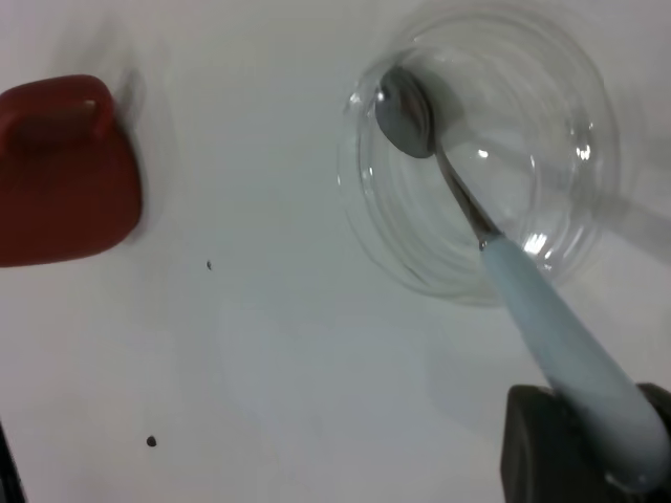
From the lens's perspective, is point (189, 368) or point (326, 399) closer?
point (326, 399)

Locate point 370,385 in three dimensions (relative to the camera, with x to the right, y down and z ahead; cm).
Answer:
(1.6, 5.2, 25.7)

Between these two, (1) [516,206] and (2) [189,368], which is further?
(2) [189,368]

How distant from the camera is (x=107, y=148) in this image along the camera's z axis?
348mm

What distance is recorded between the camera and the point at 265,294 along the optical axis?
0.298m

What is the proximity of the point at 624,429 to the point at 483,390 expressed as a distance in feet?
0.350

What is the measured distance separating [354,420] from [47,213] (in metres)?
0.190

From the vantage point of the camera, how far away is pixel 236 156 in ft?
0.949

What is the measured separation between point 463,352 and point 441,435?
37mm

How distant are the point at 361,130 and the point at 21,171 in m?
0.188

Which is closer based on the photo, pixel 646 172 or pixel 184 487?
pixel 646 172

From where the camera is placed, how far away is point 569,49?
166mm

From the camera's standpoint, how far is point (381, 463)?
26.4cm

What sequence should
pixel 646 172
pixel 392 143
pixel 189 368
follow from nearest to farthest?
pixel 646 172, pixel 392 143, pixel 189 368

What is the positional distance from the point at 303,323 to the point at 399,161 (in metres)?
0.096

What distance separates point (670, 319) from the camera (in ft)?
0.531

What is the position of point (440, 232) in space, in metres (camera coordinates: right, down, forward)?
(0.037, -0.008, 0.211)

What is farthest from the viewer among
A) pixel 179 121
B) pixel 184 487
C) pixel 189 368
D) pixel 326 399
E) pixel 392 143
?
pixel 184 487

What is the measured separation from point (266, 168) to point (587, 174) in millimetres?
142

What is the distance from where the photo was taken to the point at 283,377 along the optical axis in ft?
0.997

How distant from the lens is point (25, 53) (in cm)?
45.5

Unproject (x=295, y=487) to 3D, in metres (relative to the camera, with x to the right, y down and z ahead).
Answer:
(-0.017, 0.115, 0.319)

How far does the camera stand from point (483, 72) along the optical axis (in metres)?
0.186
